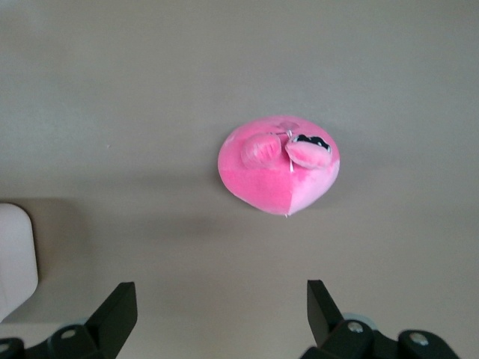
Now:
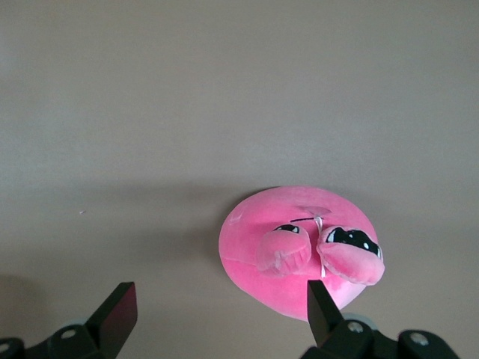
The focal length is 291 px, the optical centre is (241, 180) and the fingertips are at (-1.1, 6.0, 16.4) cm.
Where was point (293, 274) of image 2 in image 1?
[269, 169]
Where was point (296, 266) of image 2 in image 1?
[269, 156]
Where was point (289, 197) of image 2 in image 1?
[269, 121]
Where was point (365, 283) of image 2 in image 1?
[316, 167]
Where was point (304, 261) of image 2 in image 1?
[275, 152]
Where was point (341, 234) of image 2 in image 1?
[303, 138]
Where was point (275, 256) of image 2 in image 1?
[253, 147]
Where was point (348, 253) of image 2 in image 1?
[305, 146]
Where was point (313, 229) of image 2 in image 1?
[285, 139]
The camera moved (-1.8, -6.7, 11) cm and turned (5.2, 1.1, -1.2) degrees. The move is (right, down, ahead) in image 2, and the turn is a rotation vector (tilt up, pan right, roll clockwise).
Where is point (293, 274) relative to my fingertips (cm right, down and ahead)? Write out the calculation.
Same point in image 1: (269, 169)
Lens distortion: small
With the camera's turn undone = (269, 169) rotated by (-5.2, -1.1, 1.2) degrees = (263, 196)
Parallax in y = 196 - 274 = -78 px
Pixels from centre = 196 - 180 = 16 px
Depth = (focal length * move down - pixels from centre * move ahead) / parallax = (291 * (-6.7) - 16 * 11) / (-78) = (-1949.7 - 176) / (-78) = -2125.7 / (-78) = 27.3 cm
Right of the camera = (x - centre x) * depth / focal length = (293 - 241) * 27.3 / 291 = 4.9 cm
Down from the camera = (y - centre y) * depth / focal length = (274 - 180) * 27.3 / 291 = 8.8 cm
From the fingertips = (right, down, depth) - fingertips = (4.9, 8.8, 27.3) - (-1.1, 6.0, 16.4) = (6.0, 2.8, 10.9) cm
Between the fingers? no
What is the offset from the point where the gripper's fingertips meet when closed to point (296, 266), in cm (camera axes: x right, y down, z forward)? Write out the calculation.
Same point in image 1: (269, 156)
Lens distortion: small
With the camera's turn undone = (269, 156) rotated by (-5.2, -1.1, 1.2) degrees = (264, 183)
Parallax in y = 183 - 266 = -83 px
Pixels from centre = 183 - 180 = 3 px
Depth = (focal length * move down - pixels from centre * move ahead) / parallax = (291 * (-6.7) - 3 * 11) / (-83) = (-1949.7 - 33) / (-83) = -1982.7 / (-83) = 23.9 cm
Right of the camera = (x - centre x) * depth / focal length = (296 - 241) * 23.9 / 291 = 4.5 cm
Down from the camera = (y - centre y) * depth / focal length = (266 - 180) * 23.9 / 291 = 7.1 cm
From the fingertips = (right, down, depth) - fingertips = (4.5, 7.1, 23.9) - (-1.1, 6.0, 16.4) = (5.6, 1.1, 7.5) cm
Between the fingers? no
